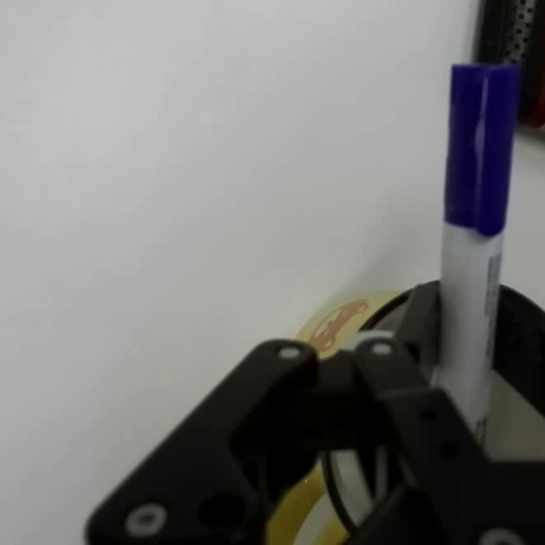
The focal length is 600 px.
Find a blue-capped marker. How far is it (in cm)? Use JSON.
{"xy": [484, 84], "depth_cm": 12.7}
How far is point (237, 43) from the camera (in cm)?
25.9
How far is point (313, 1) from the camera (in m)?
0.272
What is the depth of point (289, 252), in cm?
26.2
